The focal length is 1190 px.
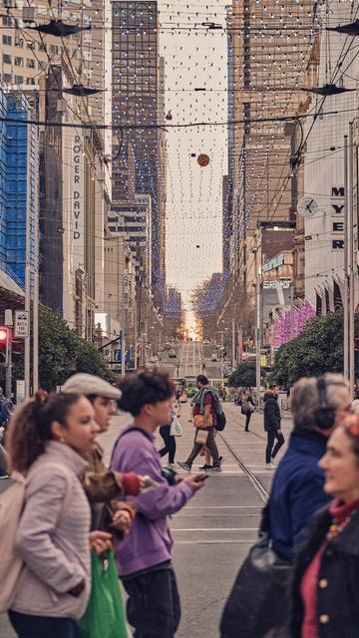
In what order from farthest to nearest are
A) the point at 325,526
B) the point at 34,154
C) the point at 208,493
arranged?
the point at 34,154 > the point at 208,493 > the point at 325,526

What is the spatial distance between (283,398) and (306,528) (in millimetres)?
70593

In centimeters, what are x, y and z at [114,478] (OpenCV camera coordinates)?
(-30, 74, 555)

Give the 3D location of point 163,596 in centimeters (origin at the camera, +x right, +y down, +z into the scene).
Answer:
(-8, 141, 605)

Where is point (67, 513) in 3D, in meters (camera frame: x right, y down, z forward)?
(-0.47, 0.82, 5.04)

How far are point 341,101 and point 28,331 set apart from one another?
41836mm

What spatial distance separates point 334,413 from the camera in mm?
5309

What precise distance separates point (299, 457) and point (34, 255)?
58.8 m

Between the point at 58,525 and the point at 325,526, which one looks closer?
the point at 325,526

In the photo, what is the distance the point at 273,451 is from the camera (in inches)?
971

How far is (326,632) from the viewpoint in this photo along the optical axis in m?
4.22

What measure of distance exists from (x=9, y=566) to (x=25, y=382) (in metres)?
33.4

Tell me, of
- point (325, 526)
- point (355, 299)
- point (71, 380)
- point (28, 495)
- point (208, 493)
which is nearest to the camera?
point (325, 526)

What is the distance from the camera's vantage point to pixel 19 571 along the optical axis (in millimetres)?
5043

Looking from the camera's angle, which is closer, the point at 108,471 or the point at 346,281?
the point at 108,471

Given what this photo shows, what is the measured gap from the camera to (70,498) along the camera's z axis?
16.6ft

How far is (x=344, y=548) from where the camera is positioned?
13.5 ft

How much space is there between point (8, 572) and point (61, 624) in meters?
0.32

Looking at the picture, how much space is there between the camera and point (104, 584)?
212 inches

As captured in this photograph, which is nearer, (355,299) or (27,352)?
(27,352)

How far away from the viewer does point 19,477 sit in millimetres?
5207

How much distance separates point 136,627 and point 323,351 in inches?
2030

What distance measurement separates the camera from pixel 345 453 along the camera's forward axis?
4.10 metres
